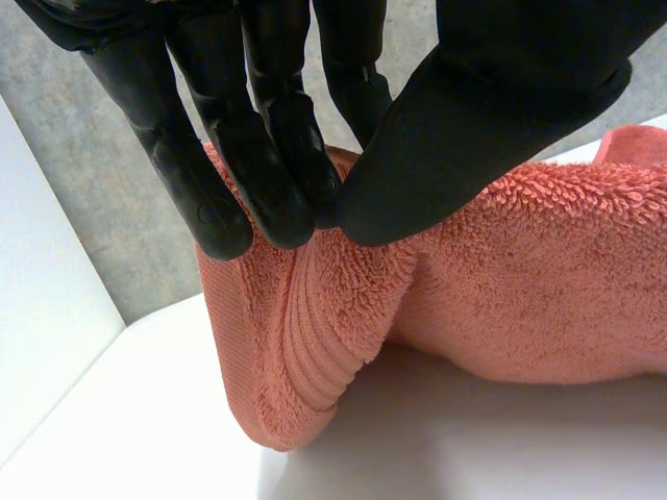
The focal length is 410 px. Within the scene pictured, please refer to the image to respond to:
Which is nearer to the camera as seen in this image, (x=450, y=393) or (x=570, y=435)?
(x=570, y=435)

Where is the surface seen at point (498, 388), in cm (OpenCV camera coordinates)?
(9.8, 8.0, 24.2)

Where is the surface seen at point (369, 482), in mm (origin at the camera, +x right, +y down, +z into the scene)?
(18, 119, 210)

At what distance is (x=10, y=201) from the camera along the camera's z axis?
544 mm

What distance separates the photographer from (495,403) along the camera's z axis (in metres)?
0.232

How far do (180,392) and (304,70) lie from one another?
0.532 m

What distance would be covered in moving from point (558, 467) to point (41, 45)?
814 millimetres

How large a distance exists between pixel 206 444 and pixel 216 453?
18 millimetres

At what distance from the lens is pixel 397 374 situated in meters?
0.287

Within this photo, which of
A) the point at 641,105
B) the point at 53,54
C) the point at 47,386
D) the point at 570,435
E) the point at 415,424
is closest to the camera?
the point at 570,435

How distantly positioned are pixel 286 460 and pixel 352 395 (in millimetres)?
61

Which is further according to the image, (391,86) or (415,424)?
(391,86)

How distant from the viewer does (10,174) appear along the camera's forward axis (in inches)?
22.30

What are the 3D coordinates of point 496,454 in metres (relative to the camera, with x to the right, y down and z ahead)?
(0.080, 0.099, 0.200)

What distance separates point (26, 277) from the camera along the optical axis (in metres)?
0.516

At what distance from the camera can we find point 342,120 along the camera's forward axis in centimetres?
70.2

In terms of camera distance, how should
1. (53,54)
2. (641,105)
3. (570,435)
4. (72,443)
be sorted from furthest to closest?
(641,105) → (53,54) → (72,443) → (570,435)

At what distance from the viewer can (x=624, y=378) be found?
0.216 meters

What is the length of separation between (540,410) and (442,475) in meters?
0.064

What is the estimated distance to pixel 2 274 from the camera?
480 millimetres

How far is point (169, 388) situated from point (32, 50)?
57.2 centimetres

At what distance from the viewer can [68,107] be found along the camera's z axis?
0.642 m
